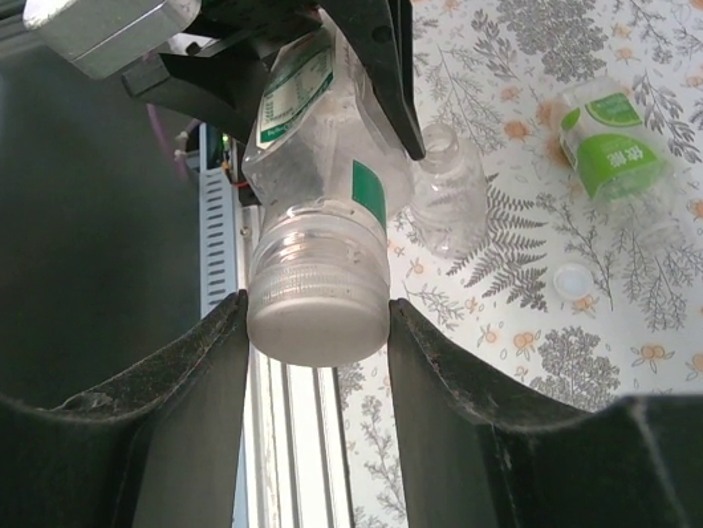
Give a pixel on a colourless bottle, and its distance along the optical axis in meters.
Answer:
(450, 197), 0.395 meters

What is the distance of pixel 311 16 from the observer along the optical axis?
0.227m

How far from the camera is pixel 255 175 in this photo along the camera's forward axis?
7.95 inches

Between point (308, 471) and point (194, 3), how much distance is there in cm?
40.6

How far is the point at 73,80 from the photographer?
70.0cm

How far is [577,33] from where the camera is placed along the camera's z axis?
21.54 inches

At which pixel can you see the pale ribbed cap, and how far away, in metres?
(313, 283), 0.132 metres

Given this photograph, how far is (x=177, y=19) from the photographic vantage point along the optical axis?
13.1 centimetres

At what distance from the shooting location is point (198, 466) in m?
0.088

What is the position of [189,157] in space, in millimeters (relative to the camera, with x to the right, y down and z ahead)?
(-193, -127, 604)

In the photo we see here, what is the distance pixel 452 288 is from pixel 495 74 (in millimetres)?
241

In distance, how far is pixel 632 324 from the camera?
44.0 cm

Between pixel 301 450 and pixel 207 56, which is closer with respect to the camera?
pixel 207 56

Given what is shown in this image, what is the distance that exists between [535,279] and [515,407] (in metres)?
0.419

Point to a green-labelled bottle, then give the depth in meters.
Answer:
(616,150), 0.434 meters

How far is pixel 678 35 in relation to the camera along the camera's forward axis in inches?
20.51

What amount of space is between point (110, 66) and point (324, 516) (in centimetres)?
40.1

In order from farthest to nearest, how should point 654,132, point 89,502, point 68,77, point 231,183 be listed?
point 68,77 → point 231,183 → point 654,132 → point 89,502

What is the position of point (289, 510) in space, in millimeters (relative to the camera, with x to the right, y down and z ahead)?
(-53, 208, 446)

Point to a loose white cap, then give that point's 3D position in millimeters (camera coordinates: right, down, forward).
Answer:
[573,280], at (191, 14, 460)
